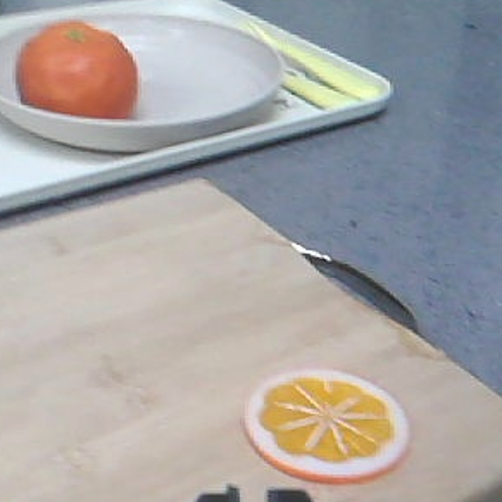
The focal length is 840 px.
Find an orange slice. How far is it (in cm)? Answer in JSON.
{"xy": [328, 426], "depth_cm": 29.6}
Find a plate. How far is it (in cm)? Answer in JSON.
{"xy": [209, 78], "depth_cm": 61.0}
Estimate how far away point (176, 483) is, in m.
0.28
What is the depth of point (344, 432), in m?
0.29
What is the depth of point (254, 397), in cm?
30.9
